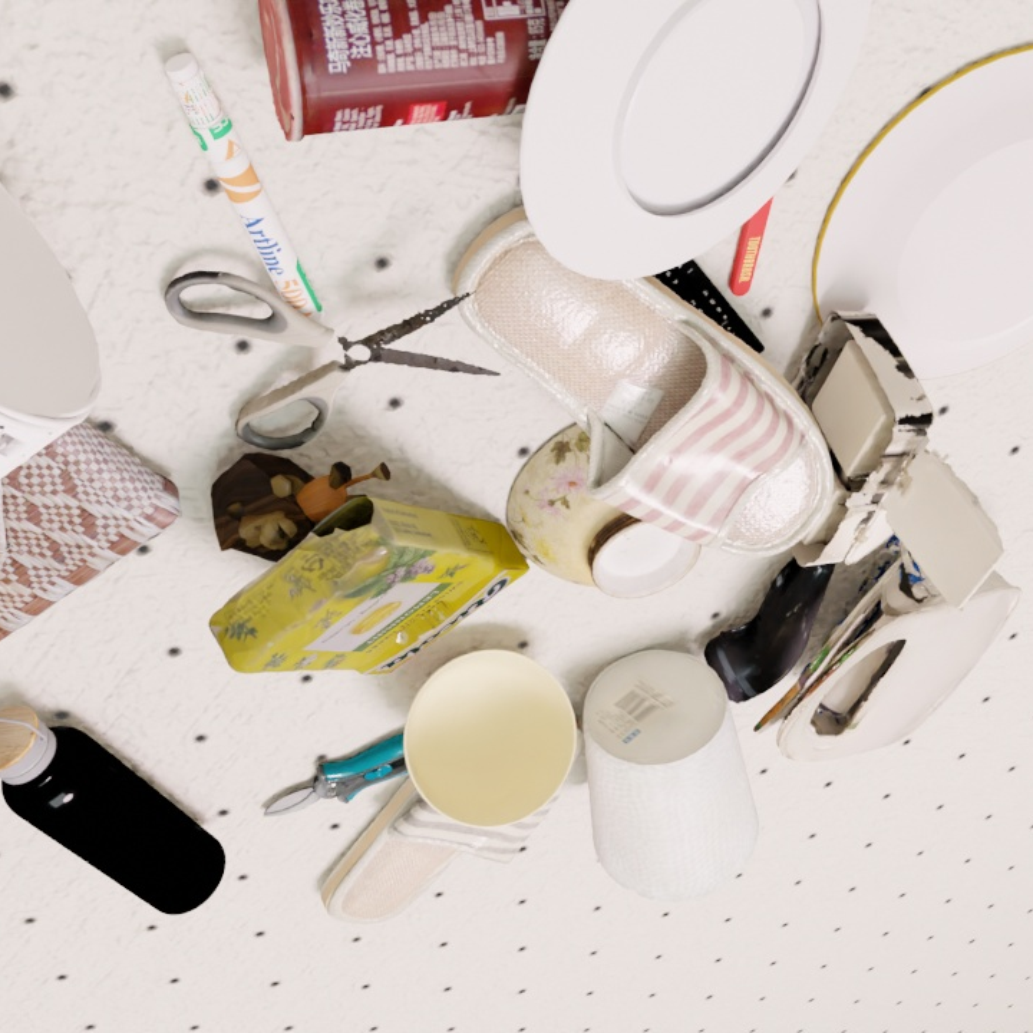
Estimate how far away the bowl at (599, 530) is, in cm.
82.4
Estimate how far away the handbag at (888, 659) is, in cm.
98.1
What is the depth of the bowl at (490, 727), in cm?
91.0
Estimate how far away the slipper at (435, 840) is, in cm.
102.0
